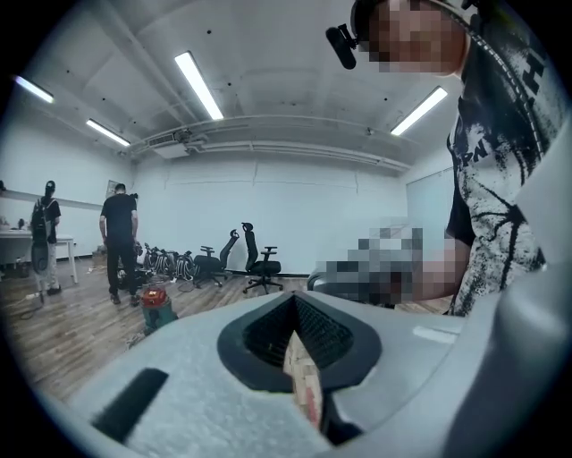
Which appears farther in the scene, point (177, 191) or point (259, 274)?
point (177, 191)

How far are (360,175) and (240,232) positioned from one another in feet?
9.959

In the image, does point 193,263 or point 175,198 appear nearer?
point 193,263

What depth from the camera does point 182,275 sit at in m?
2.014

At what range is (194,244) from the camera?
2.634 meters

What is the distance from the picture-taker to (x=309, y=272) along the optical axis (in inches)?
109.62

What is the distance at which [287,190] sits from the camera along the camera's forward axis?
2.806 metres

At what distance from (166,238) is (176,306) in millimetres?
2177

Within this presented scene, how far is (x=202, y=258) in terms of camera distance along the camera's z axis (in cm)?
213.3

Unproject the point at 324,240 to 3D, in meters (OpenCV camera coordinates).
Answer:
(0.734, 0.270, 2.810)

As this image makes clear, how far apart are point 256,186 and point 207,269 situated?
6.375 ft

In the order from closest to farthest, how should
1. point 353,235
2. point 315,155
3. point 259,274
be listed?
point 259,274
point 315,155
point 353,235

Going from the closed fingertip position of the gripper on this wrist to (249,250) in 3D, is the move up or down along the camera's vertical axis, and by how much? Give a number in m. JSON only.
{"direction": "down", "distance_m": 0.313}

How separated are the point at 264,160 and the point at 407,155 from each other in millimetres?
3552

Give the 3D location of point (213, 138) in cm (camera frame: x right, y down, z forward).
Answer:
(-172.6, -200.0, 243.8)

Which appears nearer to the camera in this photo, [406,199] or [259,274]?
[259,274]

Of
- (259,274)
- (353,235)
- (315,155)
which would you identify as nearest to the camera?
(259,274)

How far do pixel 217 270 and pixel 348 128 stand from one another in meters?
3.921

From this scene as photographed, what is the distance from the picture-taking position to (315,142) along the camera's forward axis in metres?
2.655

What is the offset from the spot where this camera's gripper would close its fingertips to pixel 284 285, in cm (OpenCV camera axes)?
(-11.5, 103.1, 227.3)

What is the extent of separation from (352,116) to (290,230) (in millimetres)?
2921

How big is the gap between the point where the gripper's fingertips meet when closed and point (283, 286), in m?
2.457

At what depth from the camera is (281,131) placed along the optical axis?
101.27 inches

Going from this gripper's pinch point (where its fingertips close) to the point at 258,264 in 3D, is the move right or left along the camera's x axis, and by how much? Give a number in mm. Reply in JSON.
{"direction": "left", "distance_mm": 523}

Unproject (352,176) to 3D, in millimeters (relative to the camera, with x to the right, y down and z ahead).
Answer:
(1458, -1197, 2890)

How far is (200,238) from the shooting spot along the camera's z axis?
8.702ft

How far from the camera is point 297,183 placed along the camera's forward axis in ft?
9.257
